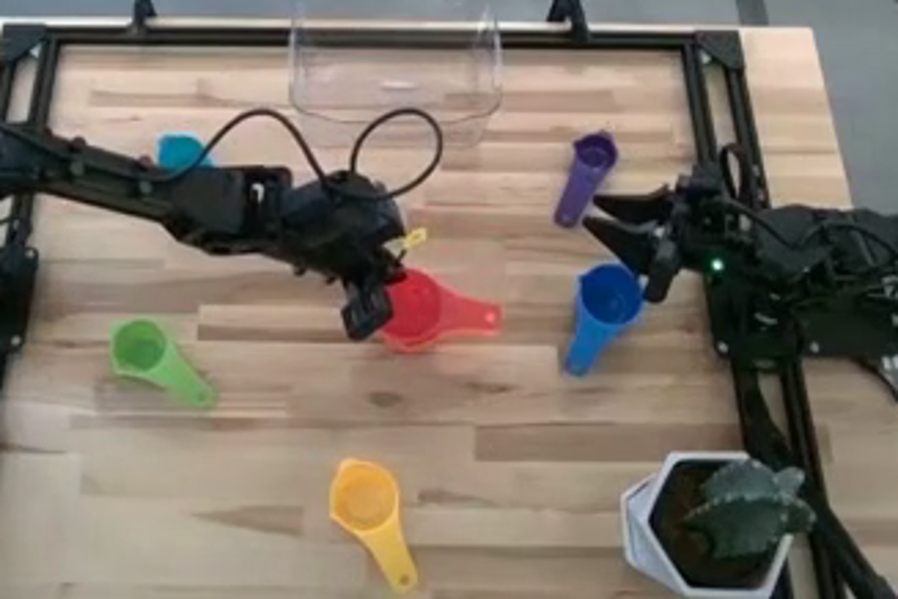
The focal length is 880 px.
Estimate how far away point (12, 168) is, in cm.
68.4
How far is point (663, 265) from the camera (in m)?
0.811
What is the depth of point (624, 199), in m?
0.928
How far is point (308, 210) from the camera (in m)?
0.798
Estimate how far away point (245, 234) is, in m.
0.791
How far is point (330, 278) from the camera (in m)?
0.913
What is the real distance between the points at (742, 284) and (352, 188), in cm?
39.9
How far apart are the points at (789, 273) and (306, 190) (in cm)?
44.2
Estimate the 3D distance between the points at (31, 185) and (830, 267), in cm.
71.2
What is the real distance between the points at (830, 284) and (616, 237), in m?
0.196
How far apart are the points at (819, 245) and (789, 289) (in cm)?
9.1
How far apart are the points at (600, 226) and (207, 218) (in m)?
0.399
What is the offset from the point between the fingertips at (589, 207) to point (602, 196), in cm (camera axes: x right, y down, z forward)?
1.8, -1.1, 1.2
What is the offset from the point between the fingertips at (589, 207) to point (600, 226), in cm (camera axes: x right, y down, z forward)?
0.3, 1.9, -3.0
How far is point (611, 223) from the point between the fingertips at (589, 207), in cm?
4.4
